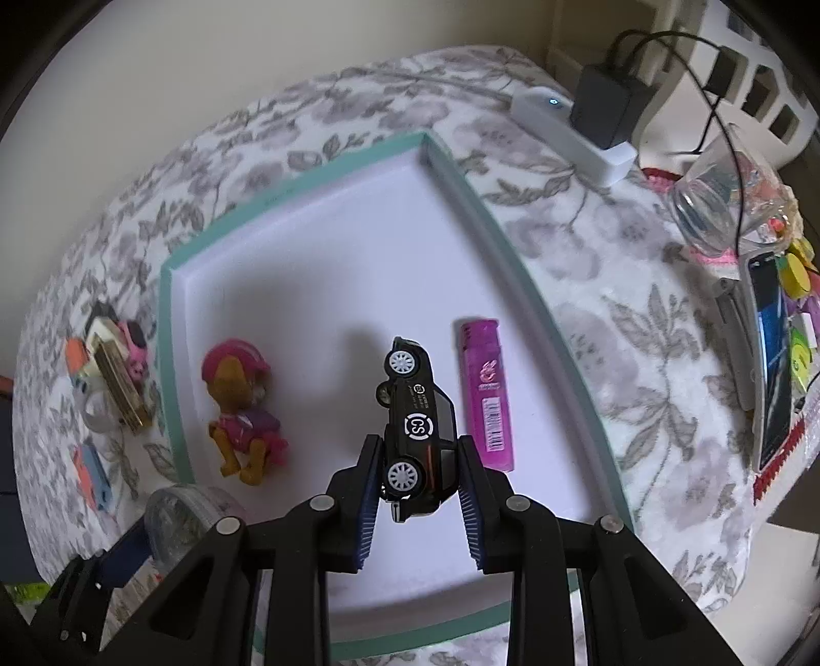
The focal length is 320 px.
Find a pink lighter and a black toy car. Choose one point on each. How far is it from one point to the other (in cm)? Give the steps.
Pink lighter: at (482, 382), depth ≈ 15.5 cm
Black toy car: at (419, 433), depth ≈ 10.8 cm
Difference across the image ≈ 3.5 cm
Depth difference = 15.5 − 10.8 = 4.7 cm
Straight-line distance = √(difference across the image² + depth difference²) = √(3.5² + 4.7²) = 5.9 cm
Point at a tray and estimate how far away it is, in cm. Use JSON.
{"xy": [380, 244], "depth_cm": 19.3}
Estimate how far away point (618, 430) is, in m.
0.154
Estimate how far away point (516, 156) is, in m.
0.206
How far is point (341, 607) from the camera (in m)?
0.143
